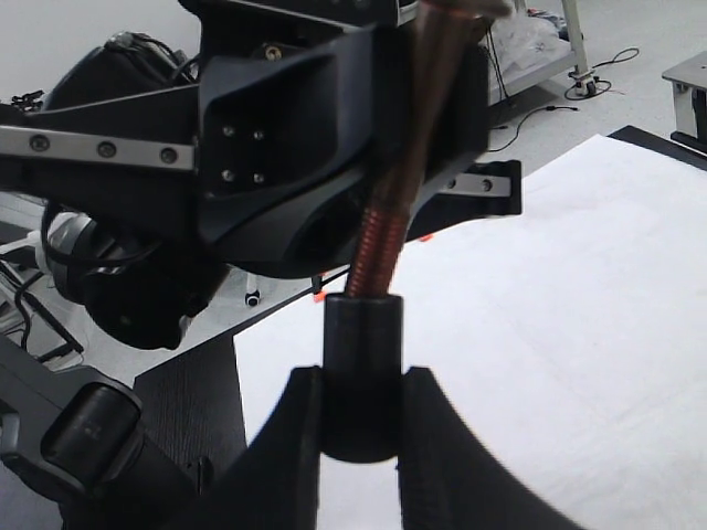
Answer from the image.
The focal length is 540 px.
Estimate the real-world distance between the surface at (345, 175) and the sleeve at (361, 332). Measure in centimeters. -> Straight line: 3.2 centimeters.
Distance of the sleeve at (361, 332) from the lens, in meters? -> About 0.111 meters from the camera.
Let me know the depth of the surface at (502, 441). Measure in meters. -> About 0.462 meters.
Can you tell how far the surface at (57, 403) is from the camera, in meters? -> That's 0.465 meters.
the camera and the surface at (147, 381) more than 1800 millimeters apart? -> No
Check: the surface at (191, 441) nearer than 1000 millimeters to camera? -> Yes
